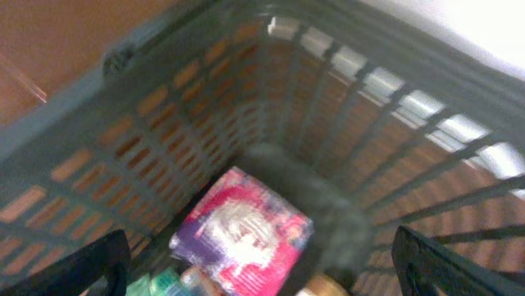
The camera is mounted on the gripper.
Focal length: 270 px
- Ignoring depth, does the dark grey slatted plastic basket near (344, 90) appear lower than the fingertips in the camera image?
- No.
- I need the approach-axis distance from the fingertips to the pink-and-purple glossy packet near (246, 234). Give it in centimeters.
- Close to 16.3 cm.
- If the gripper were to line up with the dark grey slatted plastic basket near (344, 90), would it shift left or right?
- Hmm, right.
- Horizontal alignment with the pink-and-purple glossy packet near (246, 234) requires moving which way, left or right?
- Left!
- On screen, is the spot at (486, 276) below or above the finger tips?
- The spot at (486, 276) appears below the finger tips in the camera image.
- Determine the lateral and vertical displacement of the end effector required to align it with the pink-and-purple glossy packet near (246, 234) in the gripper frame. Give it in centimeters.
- Go 2.0 cm to the left and 15.3 cm down.
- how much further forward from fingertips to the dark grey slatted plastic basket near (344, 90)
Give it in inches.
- Around 7.2 in to go.
